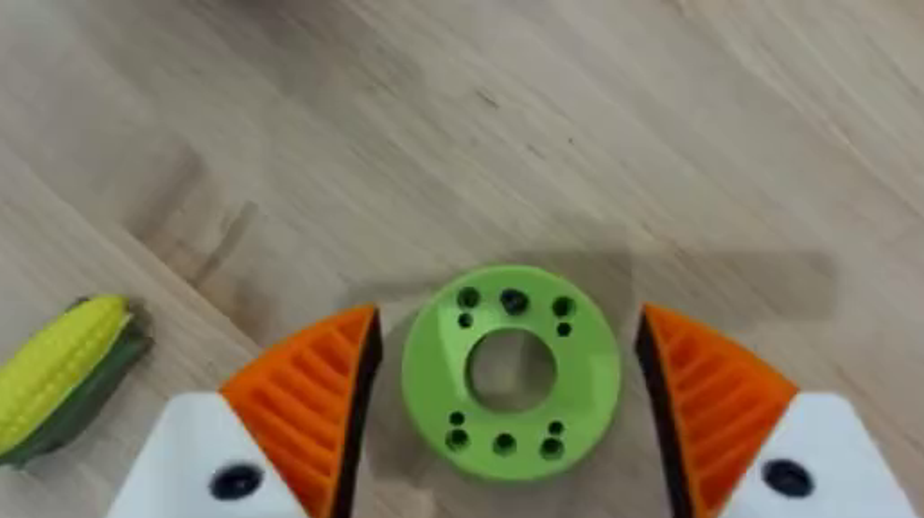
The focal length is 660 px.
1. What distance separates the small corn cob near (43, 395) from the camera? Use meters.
About 0.257 meters
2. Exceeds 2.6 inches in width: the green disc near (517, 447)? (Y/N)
Y
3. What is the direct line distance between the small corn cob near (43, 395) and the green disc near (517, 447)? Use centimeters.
About 18.7 centimeters
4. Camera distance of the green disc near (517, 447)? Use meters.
About 0.262 meters
